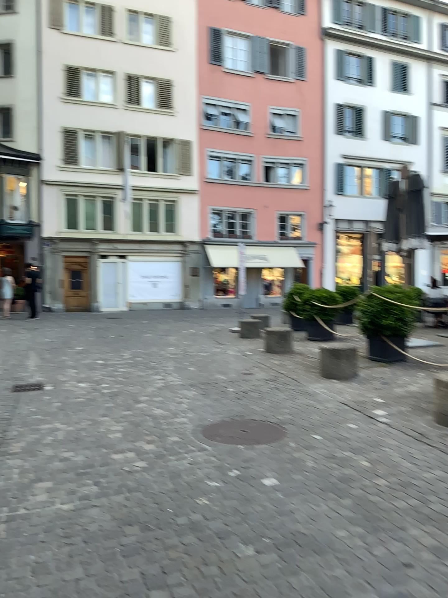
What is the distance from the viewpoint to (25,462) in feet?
12.5

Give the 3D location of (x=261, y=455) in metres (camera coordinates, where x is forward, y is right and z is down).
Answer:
(3.78, 0.29, 1.23)

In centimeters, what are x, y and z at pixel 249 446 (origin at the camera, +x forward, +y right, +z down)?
(391, 21, 120)

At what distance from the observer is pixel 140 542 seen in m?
2.55

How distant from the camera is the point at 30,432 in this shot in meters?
4.53

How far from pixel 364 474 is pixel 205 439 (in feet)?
4.28

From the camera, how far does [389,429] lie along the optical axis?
176 inches

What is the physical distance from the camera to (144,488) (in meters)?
3.19

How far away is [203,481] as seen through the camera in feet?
10.7

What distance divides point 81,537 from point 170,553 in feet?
1.68

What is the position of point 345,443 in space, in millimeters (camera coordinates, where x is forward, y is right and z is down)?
(4074, 998, 1235)

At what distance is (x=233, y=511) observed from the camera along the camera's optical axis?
2824 millimetres

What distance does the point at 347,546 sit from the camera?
2.44 meters

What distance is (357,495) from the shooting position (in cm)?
305
